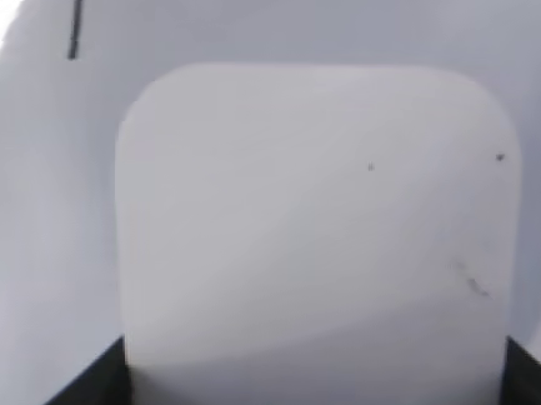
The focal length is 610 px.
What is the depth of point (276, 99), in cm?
9.3
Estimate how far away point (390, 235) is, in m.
0.095
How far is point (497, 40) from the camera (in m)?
0.181
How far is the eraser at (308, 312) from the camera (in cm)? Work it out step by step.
True size ≈ 6.1 cm
Edge pixels: (121, 312), (509, 312)
Size in pixels = 509 - 121 = 388 px
Distance from the camera = focal length × true size / size in pixels = 610 × 6.1 / 388 = 9.6 cm
